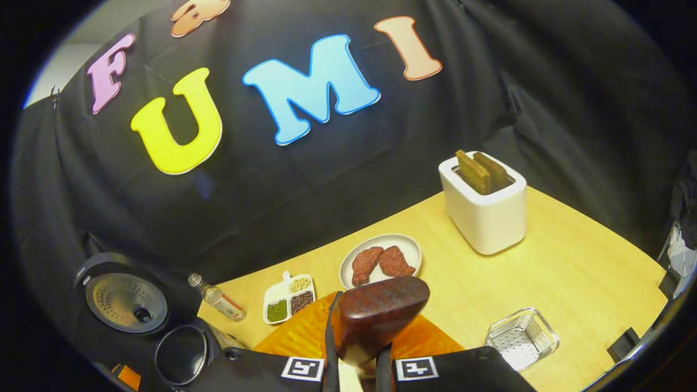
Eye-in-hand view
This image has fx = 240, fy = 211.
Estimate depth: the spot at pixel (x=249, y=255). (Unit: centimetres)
Approximately 78.9 cm
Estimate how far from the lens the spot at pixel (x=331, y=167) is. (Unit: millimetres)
Approximately 776 mm
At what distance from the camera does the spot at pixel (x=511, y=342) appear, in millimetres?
Approximately 227 mm
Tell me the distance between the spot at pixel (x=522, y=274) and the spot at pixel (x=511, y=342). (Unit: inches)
Approximately 7.0 in
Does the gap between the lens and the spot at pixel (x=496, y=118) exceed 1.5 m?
Nope
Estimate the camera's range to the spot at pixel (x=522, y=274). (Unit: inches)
Approximately 13.8 in
